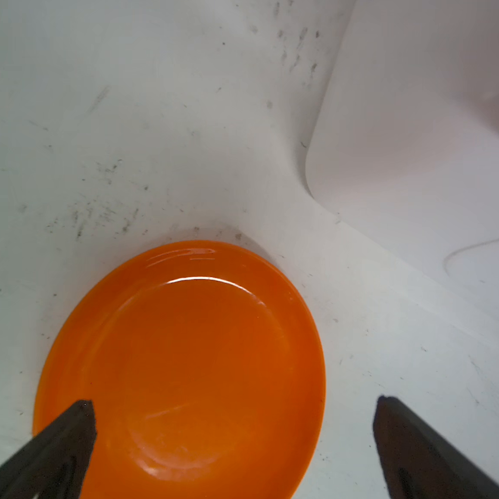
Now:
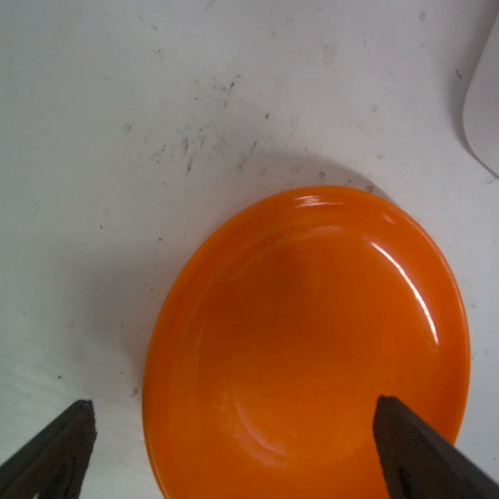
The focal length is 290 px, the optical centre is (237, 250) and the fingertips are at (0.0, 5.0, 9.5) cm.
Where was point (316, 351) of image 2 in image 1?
[200, 373]
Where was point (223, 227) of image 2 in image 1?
[108, 280]
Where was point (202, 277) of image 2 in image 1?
[90, 322]
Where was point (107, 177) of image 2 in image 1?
[4, 248]
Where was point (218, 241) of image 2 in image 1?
[102, 292]
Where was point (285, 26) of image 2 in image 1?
[157, 121]
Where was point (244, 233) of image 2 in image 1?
[126, 283]
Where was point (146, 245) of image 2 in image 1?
[42, 301]
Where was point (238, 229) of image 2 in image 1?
[120, 280]
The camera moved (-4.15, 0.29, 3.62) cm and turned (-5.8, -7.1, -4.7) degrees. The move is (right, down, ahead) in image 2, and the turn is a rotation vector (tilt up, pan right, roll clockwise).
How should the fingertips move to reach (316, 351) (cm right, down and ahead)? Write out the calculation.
Same point in image 1: (200, 373)
Lens distortion: small
Corrected for the turn = (200, 373) rotated by (5.8, 7.1, 4.7) degrees = (228, 337)
Shift in x = 228 - 316 = -88 px
Pixels from centre = 228 - 237 = -9 px
Depth = (focal length * move right - pixels from centre * move ahead) / shift = (290 * (-4.15) - (-9) * 3.62) / (-88) = (-1203.5 - (-32.58)) / (-88) = -1170.92 / (-88) = 13.3 cm
Right of the camera ~ 3.6 cm
Down from the camera ~ 4.4 cm
From the fingertips = (right, down, depth) - fingertips = (3.6, 4.4, 13.3) - (0.0, 5.0, 9.5) = (3.6, -0.6, 3.8) cm
If I closed now, would that point be between the fingertips? no
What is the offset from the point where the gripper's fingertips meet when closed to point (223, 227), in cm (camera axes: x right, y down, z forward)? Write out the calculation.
Same point in image 1: (108, 280)
Lens distortion: small
Corrected for the turn = (108, 280) rotated by (5.8, 7.1, 4.7) degrees = (149, 241)
Shift in x = 149 - 223 = -74 px
Pixels from centre = 149 - 237 = -88 px
Depth = (focal length * move right - pixels from centre * move ahead) / shift = (290 * (-4.15) - (-88) * 3.62) / (-74) = (-1203.5 - (-318.56)) / (-74) = -884.94 / (-74) = 12.0 cm
Right of the camera = (x - centre x) * depth / focal length = (223 - 237) * 12.0 / 290 = -0.6 cm
Down from the camera = (y - centre y) * depth / focal length = (227 - 250) * 12.0 / 290 = -1.0 cm
From the fingertips = (right, down, depth) - fingertips = (-0.6, -1.0, 12.0) - (0.0, 5.0, 9.5) = (-0.6, -6.0, 2.5) cm
If I closed now, would that point be between the fingertips? no
